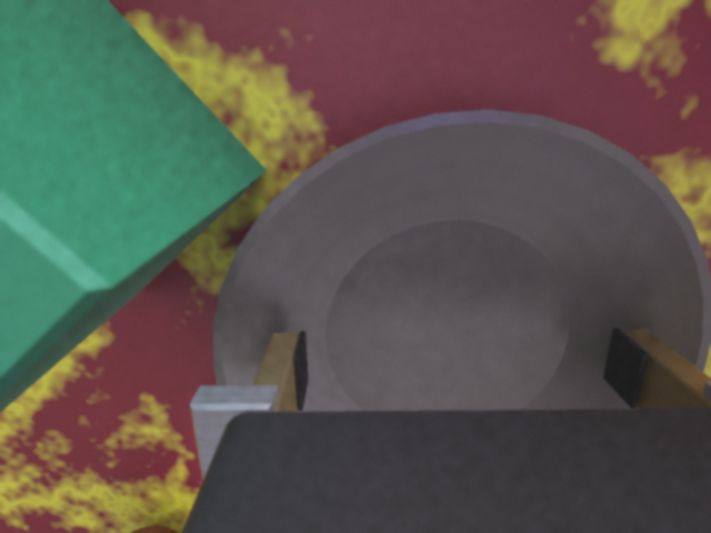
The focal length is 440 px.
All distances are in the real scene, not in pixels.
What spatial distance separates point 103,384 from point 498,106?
175 millimetres

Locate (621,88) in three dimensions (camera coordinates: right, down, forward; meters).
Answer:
(0.081, -0.054, 0.133)

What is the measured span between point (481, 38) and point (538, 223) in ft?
0.192

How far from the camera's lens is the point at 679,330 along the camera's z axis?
0.138 meters

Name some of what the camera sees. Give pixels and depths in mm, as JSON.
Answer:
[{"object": "plate", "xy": [466, 269], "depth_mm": 149}]

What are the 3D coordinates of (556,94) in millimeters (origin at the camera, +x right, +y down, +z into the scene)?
(61, -52, 134)

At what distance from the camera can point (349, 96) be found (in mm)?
134

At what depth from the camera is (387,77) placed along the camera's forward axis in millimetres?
132

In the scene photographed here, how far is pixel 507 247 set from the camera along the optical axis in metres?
0.147

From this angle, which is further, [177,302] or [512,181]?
[177,302]

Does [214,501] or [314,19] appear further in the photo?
[314,19]

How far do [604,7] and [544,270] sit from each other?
8.0 centimetres

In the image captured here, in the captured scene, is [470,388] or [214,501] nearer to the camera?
[214,501]

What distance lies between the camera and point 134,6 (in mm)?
126

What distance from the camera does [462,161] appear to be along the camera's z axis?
0.409 ft

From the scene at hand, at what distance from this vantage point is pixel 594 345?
0.509ft

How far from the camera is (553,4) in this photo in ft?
0.412

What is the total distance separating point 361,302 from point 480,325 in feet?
0.143
